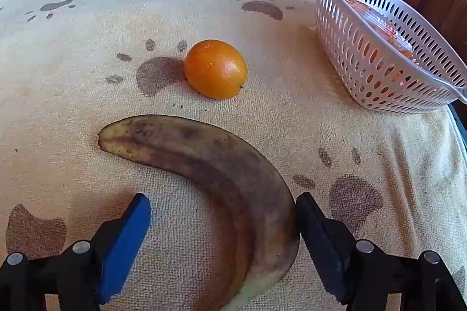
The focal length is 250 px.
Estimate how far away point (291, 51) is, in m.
0.214
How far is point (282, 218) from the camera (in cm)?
10.5
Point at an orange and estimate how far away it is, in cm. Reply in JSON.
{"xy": [214, 67], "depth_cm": 14.8}
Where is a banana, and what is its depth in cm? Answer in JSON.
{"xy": [204, 153], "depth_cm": 11.5}
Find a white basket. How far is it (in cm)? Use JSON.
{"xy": [381, 78], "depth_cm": 14.4}
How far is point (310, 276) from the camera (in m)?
0.110
